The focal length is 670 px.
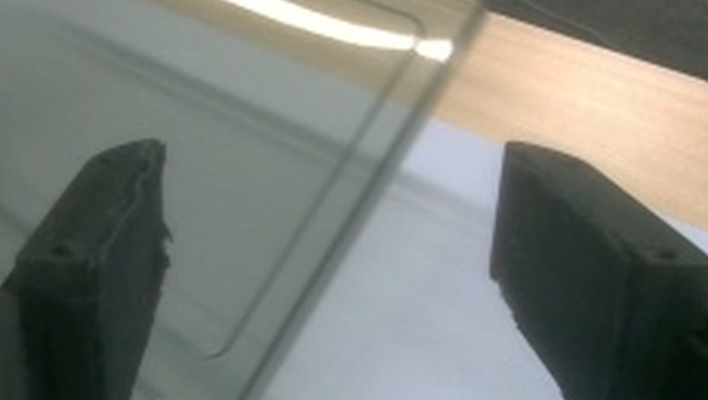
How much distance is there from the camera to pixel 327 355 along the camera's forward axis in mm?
202

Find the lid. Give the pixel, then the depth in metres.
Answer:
(143, 66), 0.277 metres

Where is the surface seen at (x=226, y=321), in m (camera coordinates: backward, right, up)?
(-0.202, -0.039, -0.036)

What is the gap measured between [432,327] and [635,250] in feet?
0.450

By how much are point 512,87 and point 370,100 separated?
7.2 centimetres

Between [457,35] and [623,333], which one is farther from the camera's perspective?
[457,35]

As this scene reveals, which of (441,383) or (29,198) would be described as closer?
(441,383)

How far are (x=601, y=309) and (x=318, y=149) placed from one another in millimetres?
178

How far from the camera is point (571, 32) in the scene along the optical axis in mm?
1345

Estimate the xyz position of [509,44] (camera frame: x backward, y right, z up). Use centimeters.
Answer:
(-32.0, 7.2, 7.3)

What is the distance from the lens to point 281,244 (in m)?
0.224

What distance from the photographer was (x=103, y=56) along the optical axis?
0.280m

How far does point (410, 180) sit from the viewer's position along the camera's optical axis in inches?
9.54

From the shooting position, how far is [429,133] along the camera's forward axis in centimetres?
25.6

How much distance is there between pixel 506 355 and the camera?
0.667ft

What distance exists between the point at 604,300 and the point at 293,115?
19.4cm

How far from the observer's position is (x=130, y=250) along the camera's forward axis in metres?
0.079
